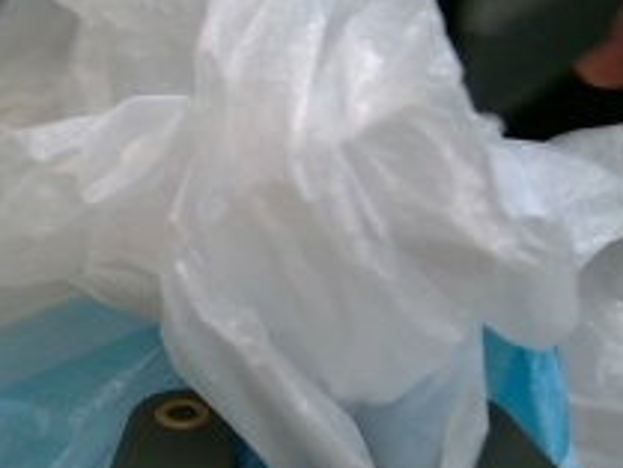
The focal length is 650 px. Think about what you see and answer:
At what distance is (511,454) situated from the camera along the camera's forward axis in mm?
70

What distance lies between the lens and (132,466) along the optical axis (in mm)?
63

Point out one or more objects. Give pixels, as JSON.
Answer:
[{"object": "gathered white film", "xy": [308, 242]}]

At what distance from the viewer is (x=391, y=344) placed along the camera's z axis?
0.233 ft

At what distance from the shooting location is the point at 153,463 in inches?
2.52
